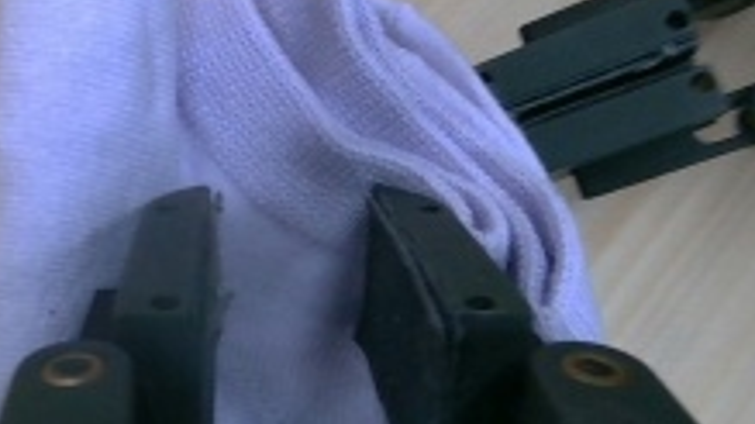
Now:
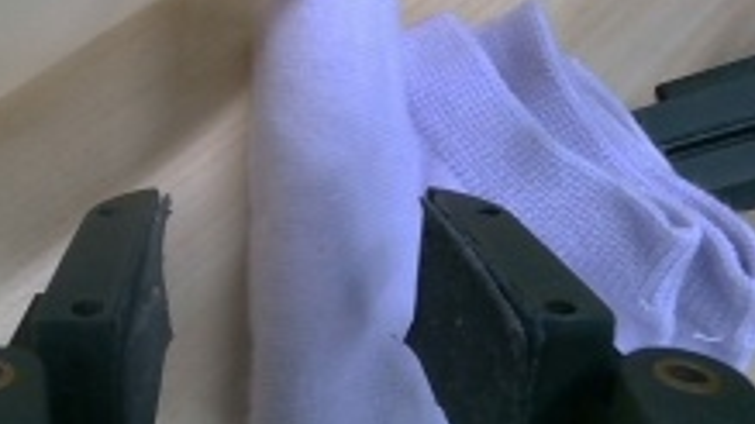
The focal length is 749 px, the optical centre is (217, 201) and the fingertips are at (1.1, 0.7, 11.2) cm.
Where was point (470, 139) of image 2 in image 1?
[246, 136]
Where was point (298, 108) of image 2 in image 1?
[30, 115]
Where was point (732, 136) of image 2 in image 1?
[608, 86]
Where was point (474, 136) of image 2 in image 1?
[250, 132]
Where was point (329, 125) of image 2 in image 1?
[68, 138]
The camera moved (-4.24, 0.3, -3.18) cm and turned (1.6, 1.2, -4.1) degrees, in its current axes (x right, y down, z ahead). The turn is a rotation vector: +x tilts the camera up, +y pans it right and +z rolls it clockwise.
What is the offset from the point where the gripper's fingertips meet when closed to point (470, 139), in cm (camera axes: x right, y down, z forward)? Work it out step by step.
Match in image 1: (246, 136)
Lens distortion: small
Corrected for the turn = (246, 136) rotated by (-1.6, -1.2, 4.1) degrees = (234, 159)
Disparity in x = 234 - 470 = -236 px
Pixels from centre = 234 - 217 = 17 px
Depth = (focal length * move right - pixels from centre * move ahead) / disparity = (749 * (-4.24) - 17 * (-3.18)) / (-236) = (-3175.76 - (-54.06)) / (-236) = -3121.7 / (-236) = 13.2 cm
Right of the camera = (x - centre x) * depth / focal length = (470 - 217) * 13.2 / 749 = 4.5 cm
Down from the camera = (y - centre y) * depth / focal length = (139 - 201) * 13.2 / 749 = -1.1 cm
From the fingertips = (right, down, depth) - fingertips = (4.5, -1.1, 13.2) - (1.1, 0.7, 11.2) = (3.4, -1.8, 2.0) cm
Is that point where the fingertips would close? no
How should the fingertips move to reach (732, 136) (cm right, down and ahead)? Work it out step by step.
Match in image 1: (608, 86)
Lens distortion: small
Corrected for the turn = (608, 86) rotated by (-1.6, -1.2, 4.1) degrees = (593, 136)
Disparity in x = 593 - 732 = -139 px
Pixels from centre = 593 - 217 = 376 px
Depth = (focal length * move right - pixels from centre * move ahead) / disparity = (749 * (-4.24) - 376 * (-3.18)) / (-139) = (-3175.76 - (-1195.68)) / (-139) = -1980.08 / (-139) = 14.2 cm
Right of the camera: about 9.9 cm
Down from the camera: about -1.3 cm
From the fingertips = (right, down, depth) - fingertips = (9.9, -1.3, 14.2) - (1.1, 0.7, 11.2) = (8.8, -2.0, 3.0) cm
Is that point where the fingertips would close? no
